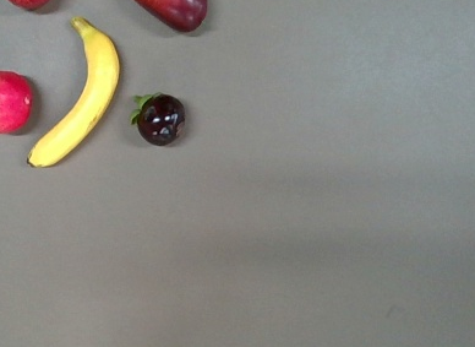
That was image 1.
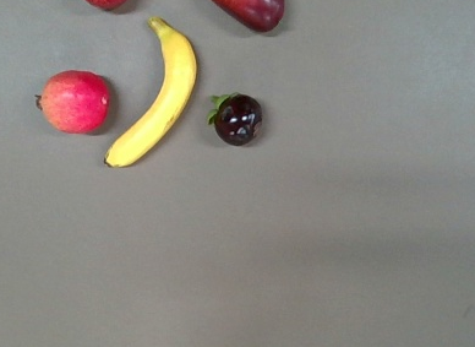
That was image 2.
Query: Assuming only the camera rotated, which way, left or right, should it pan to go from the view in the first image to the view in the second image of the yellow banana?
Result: left
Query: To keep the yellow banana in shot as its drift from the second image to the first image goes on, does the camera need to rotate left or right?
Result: left
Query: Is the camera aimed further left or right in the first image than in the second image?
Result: right
